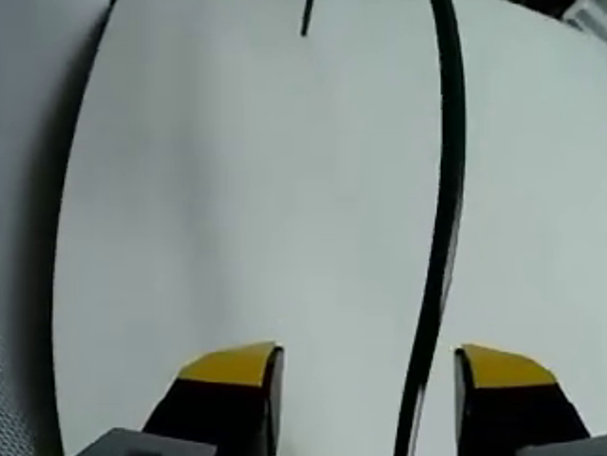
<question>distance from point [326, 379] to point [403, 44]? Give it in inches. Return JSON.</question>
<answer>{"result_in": 14.0}</answer>
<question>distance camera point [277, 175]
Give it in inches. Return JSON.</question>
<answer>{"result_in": 9.9}</answer>
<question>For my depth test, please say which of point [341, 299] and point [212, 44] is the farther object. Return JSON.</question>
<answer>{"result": "point [212, 44]"}</answer>
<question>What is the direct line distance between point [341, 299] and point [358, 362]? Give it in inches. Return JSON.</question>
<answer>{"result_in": 1.4}</answer>
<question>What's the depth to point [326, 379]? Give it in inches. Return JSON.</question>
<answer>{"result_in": 7.4}</answer>
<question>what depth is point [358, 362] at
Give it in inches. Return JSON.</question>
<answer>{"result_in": 7.8}</answer>
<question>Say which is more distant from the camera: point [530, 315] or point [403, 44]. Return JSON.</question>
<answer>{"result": "point [403, 44]"}</answer>
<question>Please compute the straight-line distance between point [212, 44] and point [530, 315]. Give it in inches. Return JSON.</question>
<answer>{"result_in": 12.8}</answer>
